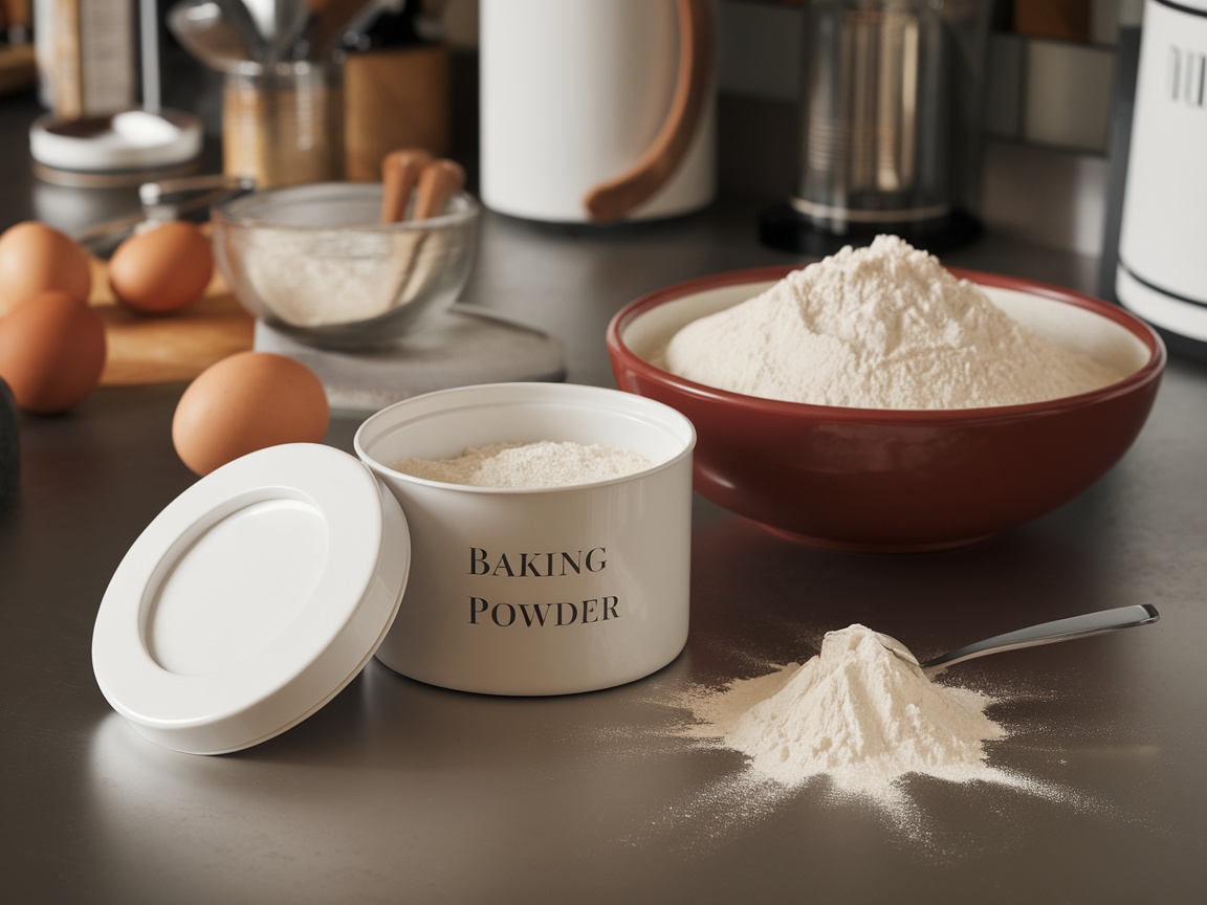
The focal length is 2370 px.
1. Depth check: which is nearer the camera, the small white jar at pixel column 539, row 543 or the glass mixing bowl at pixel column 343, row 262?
small white jar
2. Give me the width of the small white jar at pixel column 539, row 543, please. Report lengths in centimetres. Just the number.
11.7
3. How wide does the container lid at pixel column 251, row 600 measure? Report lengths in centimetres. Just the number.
10.6
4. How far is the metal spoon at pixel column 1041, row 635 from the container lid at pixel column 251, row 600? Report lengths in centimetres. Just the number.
25.1
